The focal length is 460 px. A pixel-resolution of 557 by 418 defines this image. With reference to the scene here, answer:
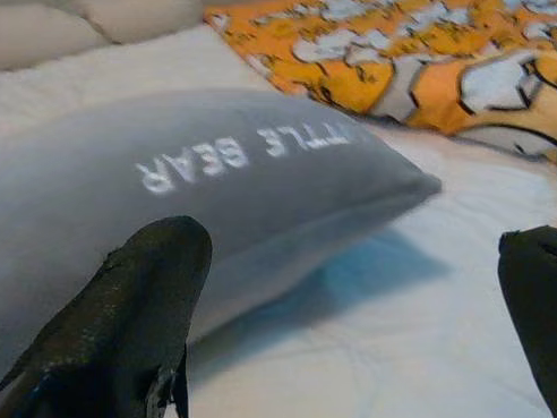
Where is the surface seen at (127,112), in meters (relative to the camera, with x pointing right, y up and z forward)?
(-0.101, 0.065, 0.325)

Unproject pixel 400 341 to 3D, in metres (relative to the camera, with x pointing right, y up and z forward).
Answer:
(0.088, -0.096, 0.334)

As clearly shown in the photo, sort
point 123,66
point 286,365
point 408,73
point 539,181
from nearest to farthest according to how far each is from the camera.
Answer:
point 286,365, point 539,181, point 408,73, point 123,66

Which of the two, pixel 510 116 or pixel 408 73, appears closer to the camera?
pixel 510 116

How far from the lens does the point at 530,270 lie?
0.085m

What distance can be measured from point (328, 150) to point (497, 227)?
205 mm

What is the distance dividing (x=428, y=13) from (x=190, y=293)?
3.452 feet

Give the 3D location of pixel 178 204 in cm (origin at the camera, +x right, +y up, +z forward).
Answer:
(-5.6, 0.2, 26.9)

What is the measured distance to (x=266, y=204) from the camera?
28.6 centimetres

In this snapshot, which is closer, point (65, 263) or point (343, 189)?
point (65, 263)

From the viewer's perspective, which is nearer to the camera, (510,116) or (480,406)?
(480,406)

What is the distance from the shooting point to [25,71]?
1085 millimetres

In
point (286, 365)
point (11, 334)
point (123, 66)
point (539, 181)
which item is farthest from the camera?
point (123, 66)

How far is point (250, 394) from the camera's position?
1.040 feet

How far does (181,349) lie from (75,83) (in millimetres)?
990

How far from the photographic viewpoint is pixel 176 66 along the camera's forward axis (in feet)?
3.150

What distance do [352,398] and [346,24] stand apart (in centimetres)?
86.7

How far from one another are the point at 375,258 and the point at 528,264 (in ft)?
1.053

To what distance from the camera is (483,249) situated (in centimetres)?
39.1

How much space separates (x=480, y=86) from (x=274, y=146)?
329 mm

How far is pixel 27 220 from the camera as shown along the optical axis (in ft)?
0.831

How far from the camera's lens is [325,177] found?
0.298 meters

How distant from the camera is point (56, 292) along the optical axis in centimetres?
24.5
